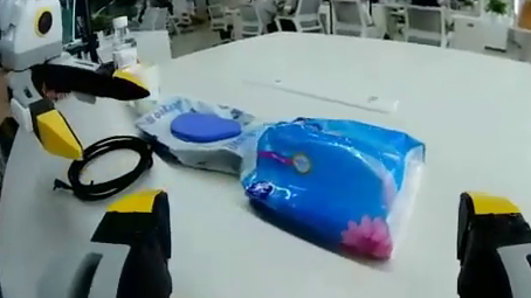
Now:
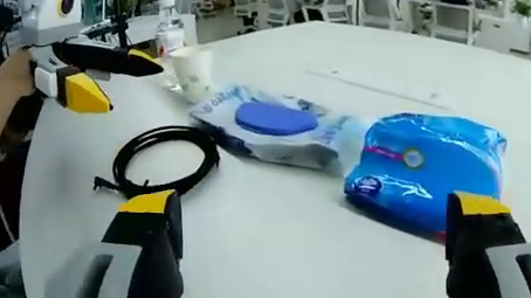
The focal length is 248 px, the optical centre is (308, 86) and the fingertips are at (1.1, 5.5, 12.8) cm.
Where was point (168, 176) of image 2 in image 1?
[107, 177]
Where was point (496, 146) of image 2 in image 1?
[406, 151]
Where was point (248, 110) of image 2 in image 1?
[183, 120]
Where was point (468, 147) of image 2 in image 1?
[354, 152]
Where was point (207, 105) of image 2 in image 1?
[150, 117]
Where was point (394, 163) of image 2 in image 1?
[286, 167]
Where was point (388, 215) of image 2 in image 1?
[280, 218]
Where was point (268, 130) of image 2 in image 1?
[194, 137]
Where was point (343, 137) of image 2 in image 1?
[251, 143]
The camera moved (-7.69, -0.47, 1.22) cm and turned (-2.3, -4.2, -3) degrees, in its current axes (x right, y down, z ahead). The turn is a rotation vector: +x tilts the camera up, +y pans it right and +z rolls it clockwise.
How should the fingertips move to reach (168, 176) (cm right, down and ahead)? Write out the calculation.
Same point in image 1: (107, 177)
Lens distortion: too large to triangulate
Depth by eye ≈ 21.8 cm
Right of the camera ≈ -14.7 cm
Down from the camera ≈ 9.5 cm
From the fingertips = (right, down, depth) - fingertips = (-14.7, 9.5, 21.8) - (1.1, 5.5, 12.8) = (-15.8, 4.0, 9.0) cm
Between the fingers? no
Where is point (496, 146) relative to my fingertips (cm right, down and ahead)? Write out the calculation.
Same point in image 1: (406, 151)
Lens distortion: too large to triangulate
Depth by eye ≈ 15.9 cm
Right of the camera ≈ 15.7 cm
Down from the camera ≈ 5.1 cm
From the fingertips = (right, down, depth) - fingertips = (15.7, 5.1, 15.9) - (1.1, 5.5, 12.8) = (14.6, -0.4, 3.1) cm
Between the fingers? no
